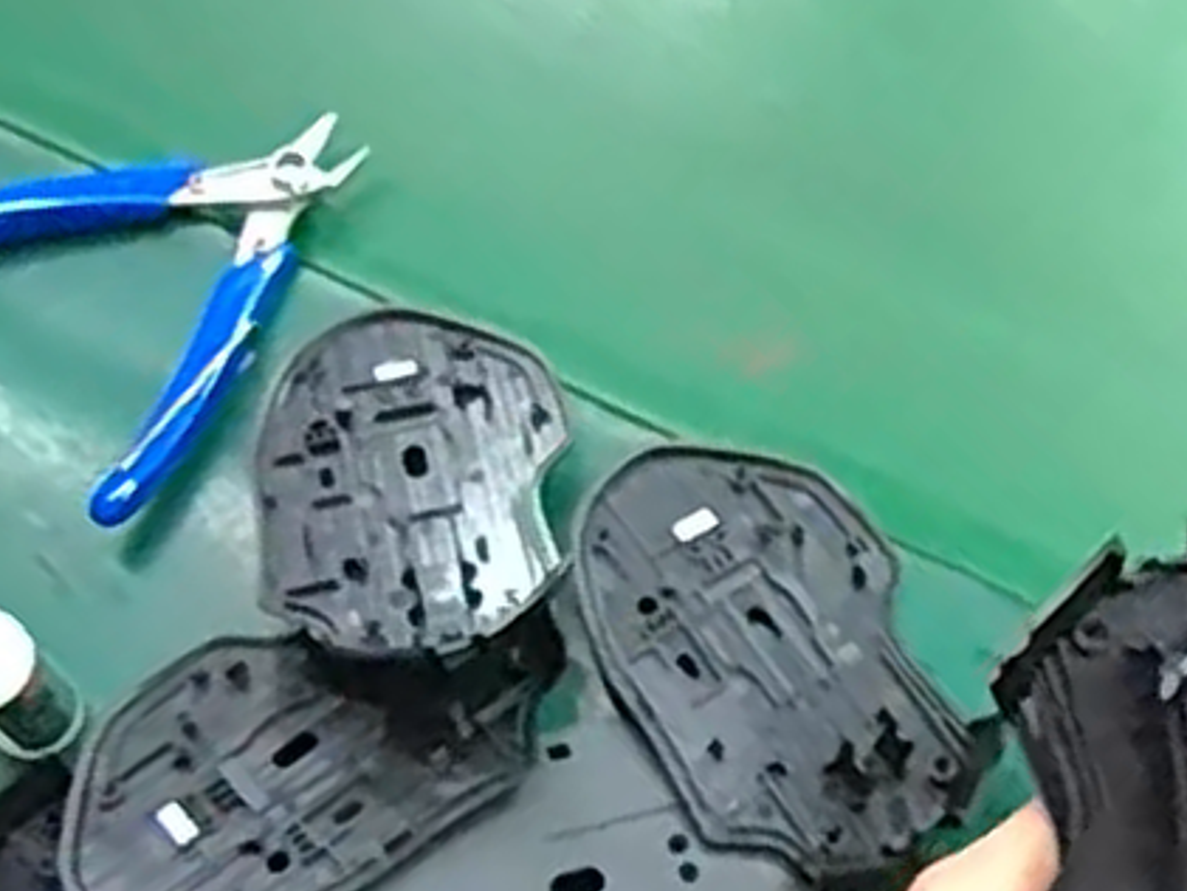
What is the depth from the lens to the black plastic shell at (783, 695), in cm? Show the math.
Edges: (646, 452), (898, 869)
Actual span across the line of sight ≈ 11.5 cm
Span in the image = √((898 - 646)² + (869 - 452)²) = 487 px
Focal length ≈ 1700 px
Depth = focal length · actual span / span in the image = 1700 · 11.5 / 487 = 40.1 cm
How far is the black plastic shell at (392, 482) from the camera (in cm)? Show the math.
Edges: (410, 309), (410, 654)
Actual span across the line of sight ≈ 8.2 cm
Span in the image = 654 - 309 = 345 px
Depth = focal length · actual span / span in the image = 1700 · 8.2 / 345 = 40.4 cm
